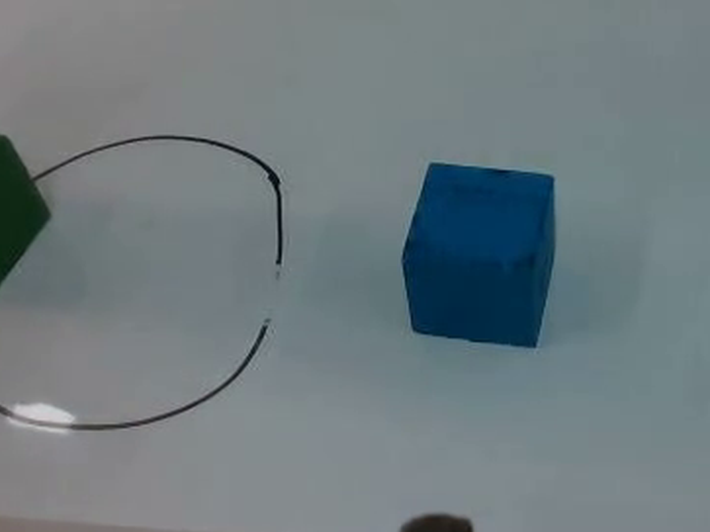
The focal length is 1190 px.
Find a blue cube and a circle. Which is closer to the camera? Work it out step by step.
Blue cube: pixel (480, 255), depth ≈ 42.6 cm
Circle: pixel (106, 278), depth ≈ 49.8 cm
Depths: 42.6 < 49.8
Answer: blue cube
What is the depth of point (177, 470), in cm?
43.6
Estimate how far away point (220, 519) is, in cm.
42.2
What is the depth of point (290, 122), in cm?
55.5
